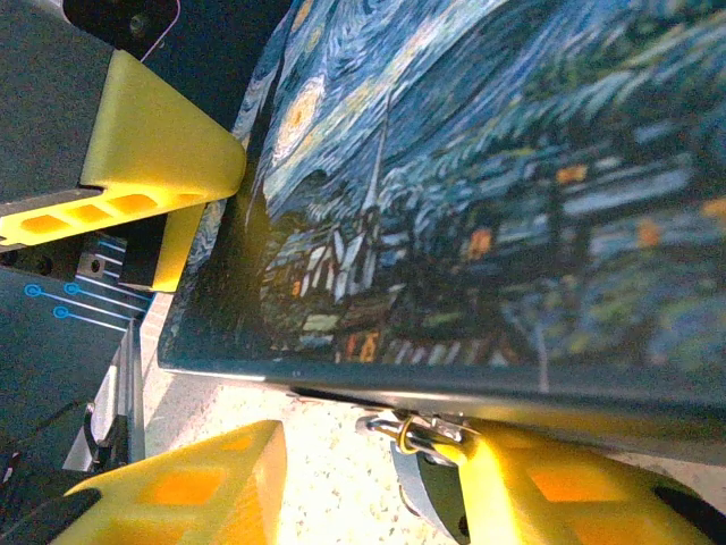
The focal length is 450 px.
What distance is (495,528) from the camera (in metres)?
0.070

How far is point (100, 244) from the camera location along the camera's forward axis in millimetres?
194

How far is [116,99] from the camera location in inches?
4.02

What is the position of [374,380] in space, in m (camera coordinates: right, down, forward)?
(0.001, 0.012, 0.050)

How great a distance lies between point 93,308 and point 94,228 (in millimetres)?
581

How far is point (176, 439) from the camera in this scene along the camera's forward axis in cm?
31.4

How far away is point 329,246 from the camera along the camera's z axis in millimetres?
67

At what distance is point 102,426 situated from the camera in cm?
48.9

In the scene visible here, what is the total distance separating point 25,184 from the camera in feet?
0.321

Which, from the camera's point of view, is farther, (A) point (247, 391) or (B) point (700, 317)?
(A) point (247, 391)

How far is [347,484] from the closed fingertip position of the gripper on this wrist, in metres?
0.075

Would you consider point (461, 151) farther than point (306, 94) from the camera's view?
No

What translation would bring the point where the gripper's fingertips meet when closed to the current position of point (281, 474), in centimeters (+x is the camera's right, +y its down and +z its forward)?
(-1.8, 0.6, -0.3)

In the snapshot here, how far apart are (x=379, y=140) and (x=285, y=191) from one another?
0.102ft

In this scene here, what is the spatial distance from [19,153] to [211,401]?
0.218m

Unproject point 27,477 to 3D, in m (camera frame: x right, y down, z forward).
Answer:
(-0.254, 0.151, 0.331)

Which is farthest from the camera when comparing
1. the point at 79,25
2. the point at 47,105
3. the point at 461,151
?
the point at 79,25

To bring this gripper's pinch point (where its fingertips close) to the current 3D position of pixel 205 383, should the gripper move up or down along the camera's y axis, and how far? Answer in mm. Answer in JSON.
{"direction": "down", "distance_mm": 39}

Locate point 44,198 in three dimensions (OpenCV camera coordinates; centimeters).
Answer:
(-7.2, -1.8, 9.9)

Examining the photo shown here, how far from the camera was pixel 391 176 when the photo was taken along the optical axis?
61 mm

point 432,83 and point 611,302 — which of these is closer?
point 611,302

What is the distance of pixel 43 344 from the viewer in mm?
595

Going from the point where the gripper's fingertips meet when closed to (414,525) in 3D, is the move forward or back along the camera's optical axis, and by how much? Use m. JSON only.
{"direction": "forward", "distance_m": 0.035}

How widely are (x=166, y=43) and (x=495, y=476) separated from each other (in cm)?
64.3

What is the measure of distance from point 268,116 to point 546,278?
108 mm

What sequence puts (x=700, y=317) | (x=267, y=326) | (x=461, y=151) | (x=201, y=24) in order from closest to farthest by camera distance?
(x=700, y=317), (x=461, y=151), (x=267, y=326), (x=201, y=24)
